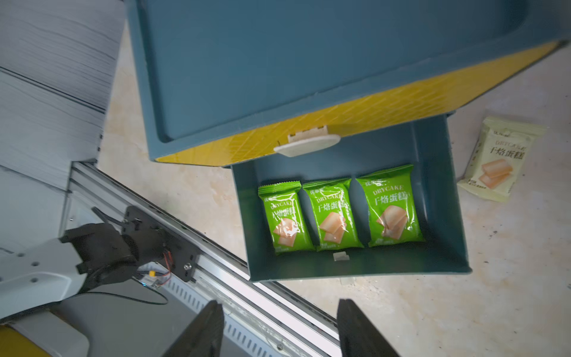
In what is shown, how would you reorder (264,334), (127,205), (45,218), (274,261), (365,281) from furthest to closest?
(45,218) → (127,205) → (264,334) → (365,281) → (274,261)

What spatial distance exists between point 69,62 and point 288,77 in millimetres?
618

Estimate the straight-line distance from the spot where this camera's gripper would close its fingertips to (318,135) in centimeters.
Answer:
8.4

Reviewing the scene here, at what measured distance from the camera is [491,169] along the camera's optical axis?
9.37 inches

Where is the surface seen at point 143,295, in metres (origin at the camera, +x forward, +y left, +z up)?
(0.432, 0.299, -0.219)

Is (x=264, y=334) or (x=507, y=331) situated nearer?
(x=507, y=331)

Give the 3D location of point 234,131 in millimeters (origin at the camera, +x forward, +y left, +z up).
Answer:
(105, 25, 27)

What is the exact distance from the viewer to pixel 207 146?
0.12 meters

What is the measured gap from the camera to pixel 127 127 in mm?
438

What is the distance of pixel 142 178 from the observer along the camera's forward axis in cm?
43.6

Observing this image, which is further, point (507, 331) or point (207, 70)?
point (507, 331)

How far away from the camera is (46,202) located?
18.69 inches

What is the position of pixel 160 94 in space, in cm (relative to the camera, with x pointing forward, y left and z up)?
(12.2, 7.4, 5.2)

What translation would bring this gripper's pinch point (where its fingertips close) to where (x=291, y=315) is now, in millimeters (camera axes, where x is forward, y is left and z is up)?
(240, -11, -150)

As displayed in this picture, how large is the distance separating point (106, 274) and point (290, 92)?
36.0 centimetres

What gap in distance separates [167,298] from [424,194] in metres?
0.48

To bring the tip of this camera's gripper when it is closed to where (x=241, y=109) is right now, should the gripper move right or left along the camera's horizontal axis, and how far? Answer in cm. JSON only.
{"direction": "left", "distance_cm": 2.7}

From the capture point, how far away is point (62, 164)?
0.47 m

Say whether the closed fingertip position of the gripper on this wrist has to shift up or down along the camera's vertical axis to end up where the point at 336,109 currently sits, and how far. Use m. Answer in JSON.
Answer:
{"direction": "up", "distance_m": 0.085}

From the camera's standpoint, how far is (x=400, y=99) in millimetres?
96

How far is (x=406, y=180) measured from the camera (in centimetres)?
21.1

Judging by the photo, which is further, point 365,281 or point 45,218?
point 45,218

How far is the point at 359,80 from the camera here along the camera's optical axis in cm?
8.7

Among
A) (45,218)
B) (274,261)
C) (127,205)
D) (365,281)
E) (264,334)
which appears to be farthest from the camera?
(45,218)

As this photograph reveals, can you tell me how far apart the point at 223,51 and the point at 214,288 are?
37.9 centimetres

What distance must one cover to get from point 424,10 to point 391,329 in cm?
34.9

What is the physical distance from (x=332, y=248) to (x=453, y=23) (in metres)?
0.20
